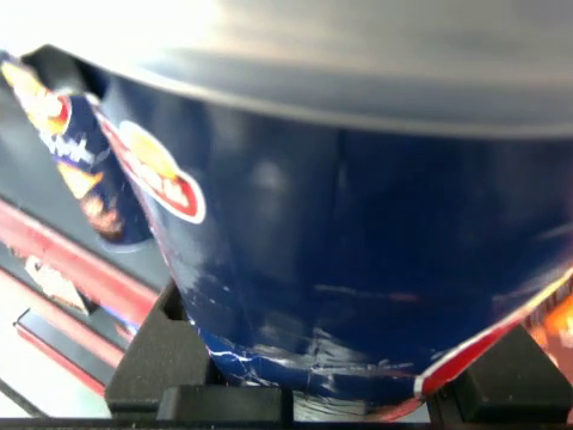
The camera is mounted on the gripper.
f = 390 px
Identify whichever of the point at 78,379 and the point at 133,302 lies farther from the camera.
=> The point at 78,379.
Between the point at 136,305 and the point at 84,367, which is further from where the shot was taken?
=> The point at 84,367.
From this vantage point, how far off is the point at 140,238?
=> 34.8 centimeters.
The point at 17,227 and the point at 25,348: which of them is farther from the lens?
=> The point at 25,348.
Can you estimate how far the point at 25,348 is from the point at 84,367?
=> 26.5 centimeters.
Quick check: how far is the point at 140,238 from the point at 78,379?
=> 100.1 centimeters.
